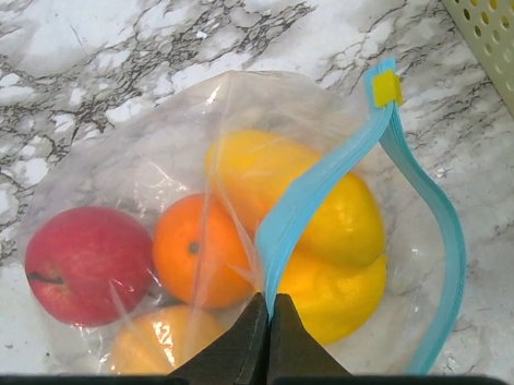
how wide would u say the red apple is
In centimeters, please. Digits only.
7.9

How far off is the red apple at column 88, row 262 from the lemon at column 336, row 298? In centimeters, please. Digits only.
15.2

